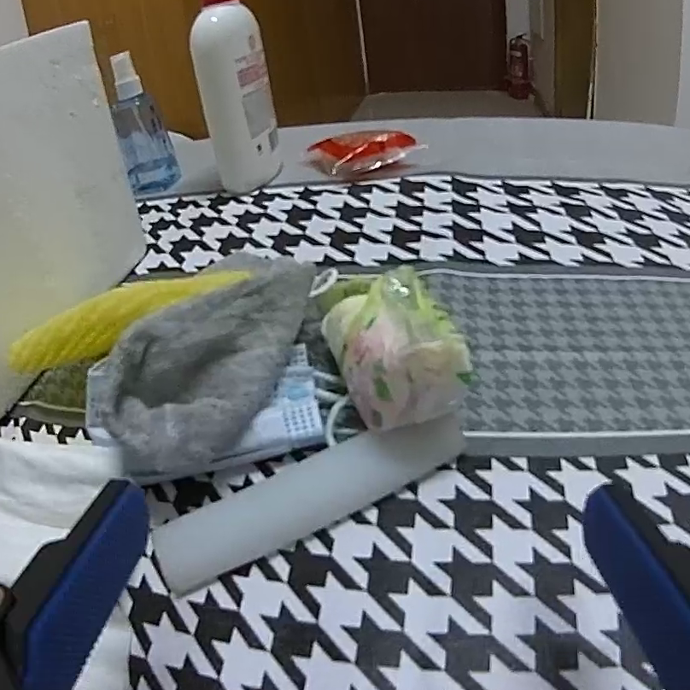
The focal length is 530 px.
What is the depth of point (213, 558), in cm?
14.2
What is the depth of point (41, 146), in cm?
21.8
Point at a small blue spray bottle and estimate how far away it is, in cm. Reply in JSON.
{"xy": [138, 129], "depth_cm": 39.2}
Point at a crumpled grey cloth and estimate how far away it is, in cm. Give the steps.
Pixel: (202, 368)
Opposite edges: (170, 306), (254, 419)
Span in the image = √((254 - 170)² + (419 - 306)²) = 141 px
Physical span ≈ 4.5 cm
Distance from the camera = focal length × physical span / span in the image = 530 × 4.5 / 141 = 16.9 cm
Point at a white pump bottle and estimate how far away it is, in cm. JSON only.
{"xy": [234, 95], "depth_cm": 33.7}
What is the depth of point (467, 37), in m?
3.243
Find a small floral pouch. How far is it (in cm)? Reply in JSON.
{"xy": [407, 351], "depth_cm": 14.7}
